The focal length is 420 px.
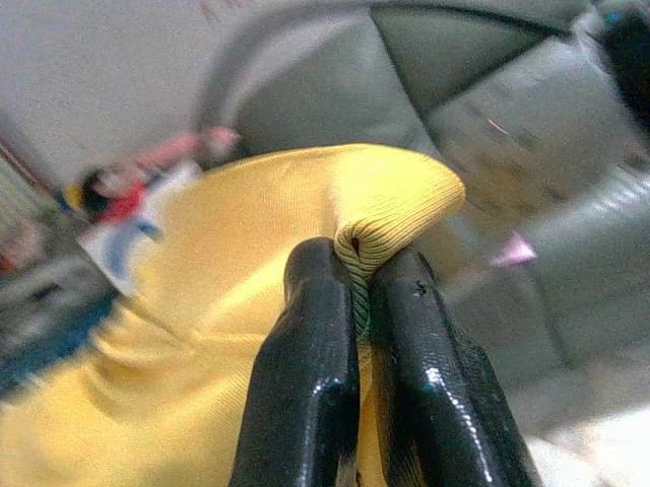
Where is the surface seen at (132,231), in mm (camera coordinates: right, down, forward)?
(-505, -29, 1055)

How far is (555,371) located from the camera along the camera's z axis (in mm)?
859

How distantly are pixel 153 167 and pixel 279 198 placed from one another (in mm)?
1171

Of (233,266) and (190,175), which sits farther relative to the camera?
(190,175)

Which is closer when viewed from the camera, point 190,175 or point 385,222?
point 385,222

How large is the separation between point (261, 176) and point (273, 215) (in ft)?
0.04

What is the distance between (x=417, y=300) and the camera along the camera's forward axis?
0.227ft

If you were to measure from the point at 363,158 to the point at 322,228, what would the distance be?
0.02 metres

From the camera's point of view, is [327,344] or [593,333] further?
[593,333]

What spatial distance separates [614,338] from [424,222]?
0.95 meters

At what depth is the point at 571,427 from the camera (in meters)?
0.85

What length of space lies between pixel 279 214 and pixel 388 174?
40mm

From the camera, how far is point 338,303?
0.224 ft

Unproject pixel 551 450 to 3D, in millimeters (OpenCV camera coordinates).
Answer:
(459, 427, 835)

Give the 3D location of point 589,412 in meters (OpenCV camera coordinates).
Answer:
(0.546, 0.354, 0.852)

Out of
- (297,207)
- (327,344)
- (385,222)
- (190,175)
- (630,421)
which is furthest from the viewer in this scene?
(190,175)

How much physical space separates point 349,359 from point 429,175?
5.4 cm

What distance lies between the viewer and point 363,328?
0.283 feet

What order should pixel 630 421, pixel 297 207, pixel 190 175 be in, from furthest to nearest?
pixel 190 175, pixel 630 421, pixel 297 207

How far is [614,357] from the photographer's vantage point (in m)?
0.86

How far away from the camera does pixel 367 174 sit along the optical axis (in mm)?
102

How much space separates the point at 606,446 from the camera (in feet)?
2.62

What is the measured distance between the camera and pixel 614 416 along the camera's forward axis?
0.82 metres
